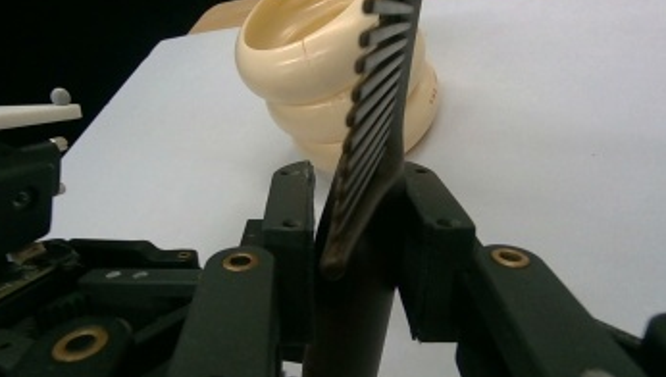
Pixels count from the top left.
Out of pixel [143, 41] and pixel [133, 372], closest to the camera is pixel [133, 372].
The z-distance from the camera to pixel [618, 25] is 0.26 m.
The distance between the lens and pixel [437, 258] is 0.08 m.
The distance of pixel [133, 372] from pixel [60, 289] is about 0.10 m.
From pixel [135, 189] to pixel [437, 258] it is 0.37 m.
